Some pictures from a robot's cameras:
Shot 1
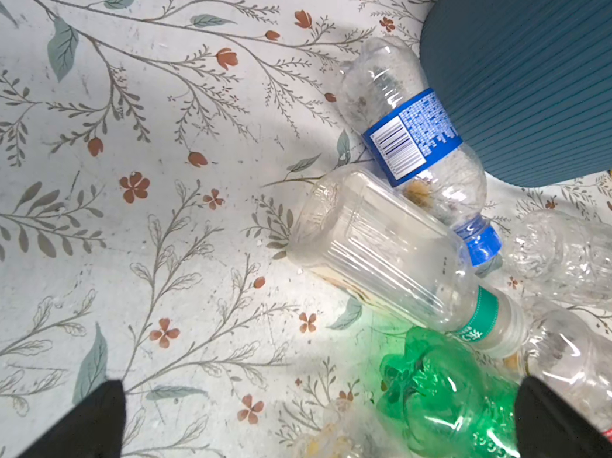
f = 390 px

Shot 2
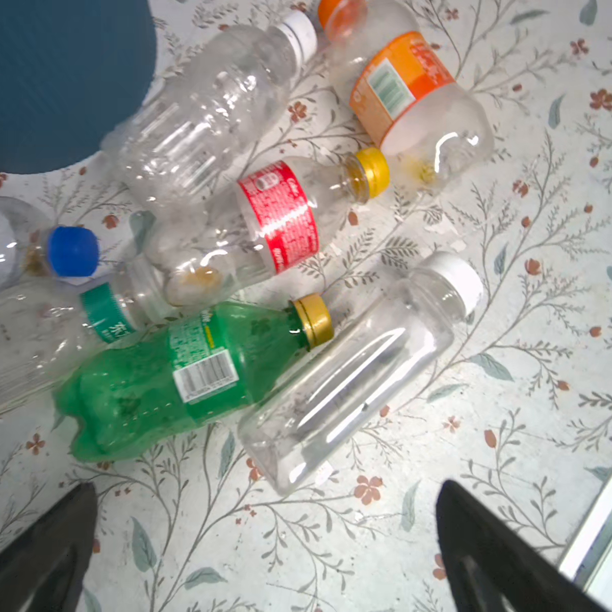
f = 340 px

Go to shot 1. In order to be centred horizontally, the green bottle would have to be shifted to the left.
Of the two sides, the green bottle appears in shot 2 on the left.
